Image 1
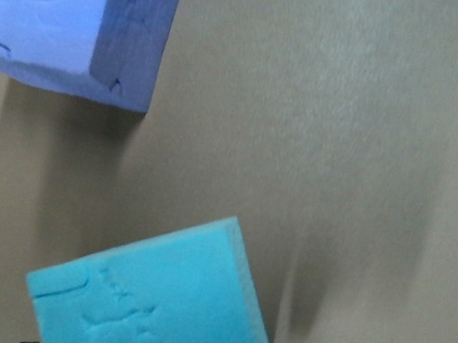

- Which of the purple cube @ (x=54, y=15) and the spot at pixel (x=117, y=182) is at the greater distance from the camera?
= spot at pixel (x=117, y=182)
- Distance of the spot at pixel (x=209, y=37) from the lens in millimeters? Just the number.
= 176
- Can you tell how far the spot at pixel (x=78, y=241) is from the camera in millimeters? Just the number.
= 176
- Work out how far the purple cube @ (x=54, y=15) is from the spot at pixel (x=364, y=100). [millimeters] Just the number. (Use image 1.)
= 114
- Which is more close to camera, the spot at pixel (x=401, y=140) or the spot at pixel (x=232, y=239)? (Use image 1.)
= spot at pixel (x=232, y=239)
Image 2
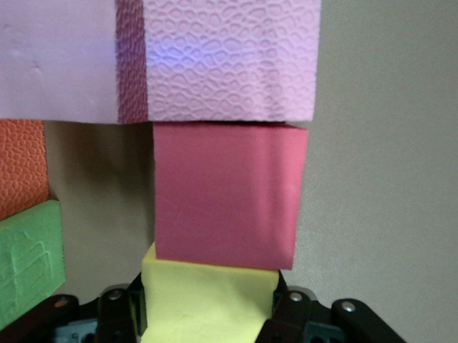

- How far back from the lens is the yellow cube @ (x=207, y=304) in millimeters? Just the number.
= 121
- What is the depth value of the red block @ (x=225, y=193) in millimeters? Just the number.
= 109
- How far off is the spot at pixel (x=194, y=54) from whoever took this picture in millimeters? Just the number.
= 94
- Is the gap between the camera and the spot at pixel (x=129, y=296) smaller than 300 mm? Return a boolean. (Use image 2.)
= true
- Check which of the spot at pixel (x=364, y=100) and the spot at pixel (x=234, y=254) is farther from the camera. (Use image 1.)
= spot at pixel (x=364, y=100)
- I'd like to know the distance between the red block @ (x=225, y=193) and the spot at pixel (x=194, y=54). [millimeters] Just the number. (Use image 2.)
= 52
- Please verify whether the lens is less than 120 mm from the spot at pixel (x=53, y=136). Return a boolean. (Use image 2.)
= false
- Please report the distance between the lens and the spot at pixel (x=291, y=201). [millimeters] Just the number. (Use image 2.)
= 108
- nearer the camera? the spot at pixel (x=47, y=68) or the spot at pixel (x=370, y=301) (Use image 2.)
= spot at pixel (x=47, y=68)
